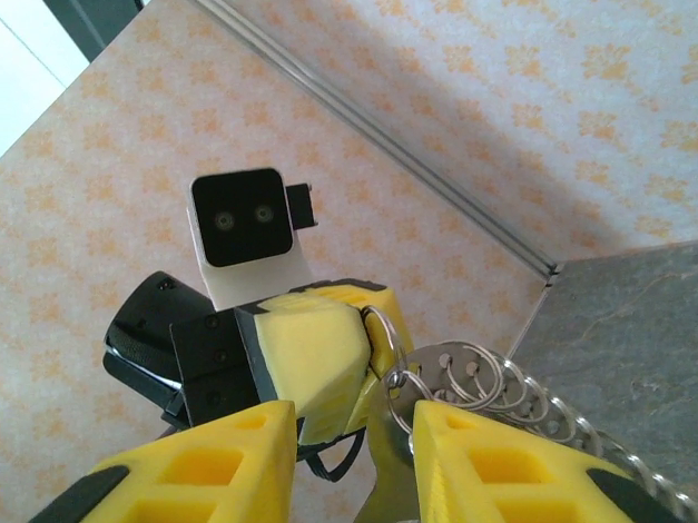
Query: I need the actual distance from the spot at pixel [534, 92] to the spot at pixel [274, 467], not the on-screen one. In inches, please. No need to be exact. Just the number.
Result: 24
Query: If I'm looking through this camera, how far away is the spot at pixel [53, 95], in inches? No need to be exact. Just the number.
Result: 95
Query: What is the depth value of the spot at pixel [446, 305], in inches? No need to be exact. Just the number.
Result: 35
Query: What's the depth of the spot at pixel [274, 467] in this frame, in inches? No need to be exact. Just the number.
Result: 3
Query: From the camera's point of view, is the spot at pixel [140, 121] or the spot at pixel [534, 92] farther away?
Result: spot at pixel [140, 121]
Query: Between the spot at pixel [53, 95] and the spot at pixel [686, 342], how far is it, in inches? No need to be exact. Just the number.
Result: 117
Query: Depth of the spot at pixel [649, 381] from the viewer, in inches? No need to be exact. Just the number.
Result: 20
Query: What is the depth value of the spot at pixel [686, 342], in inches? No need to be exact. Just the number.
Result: 20
